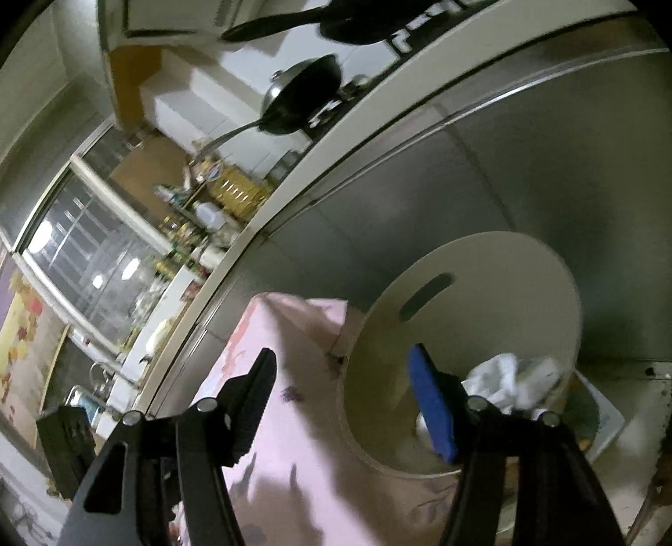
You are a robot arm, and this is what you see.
From the camera's viewpoint, is the spot at pixel [477, 97] closer in than the spot at pixel [187, 216]?
1: Yes
2: No
Answer:
1
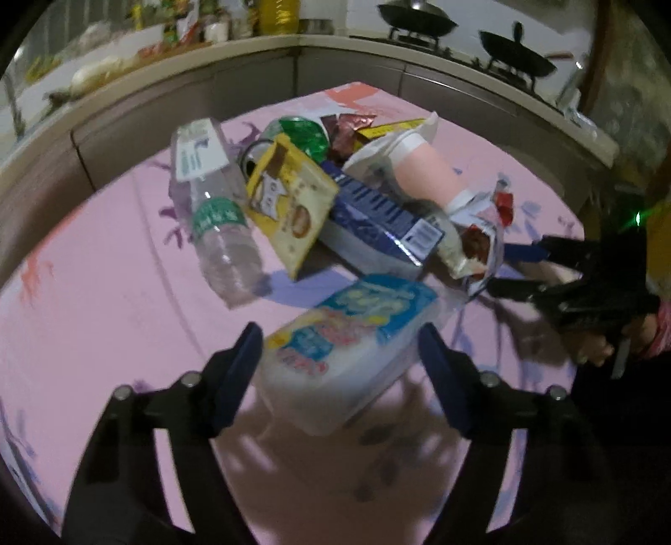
From the camera's viewpoint, is the spot at pixel [407, 237] closer in than the spot at pixel [271, 141]?
1: Yes
2: No
Answer:
1
